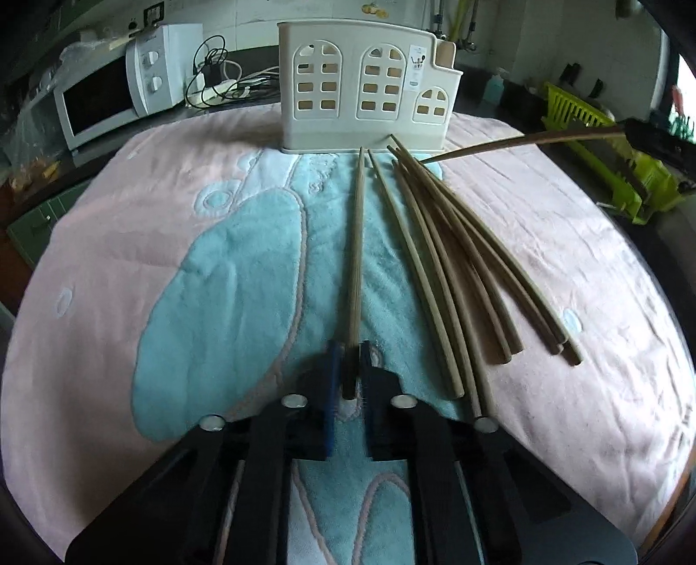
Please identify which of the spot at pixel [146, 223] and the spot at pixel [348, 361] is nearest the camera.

The spot at pixel [348, 361].

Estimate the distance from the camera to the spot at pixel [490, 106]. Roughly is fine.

Around 27 in.

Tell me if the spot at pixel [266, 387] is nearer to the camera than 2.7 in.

No.

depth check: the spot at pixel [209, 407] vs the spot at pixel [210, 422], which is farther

The spot at pixel [209, 407].

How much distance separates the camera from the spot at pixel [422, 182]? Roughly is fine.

Around 8 in.

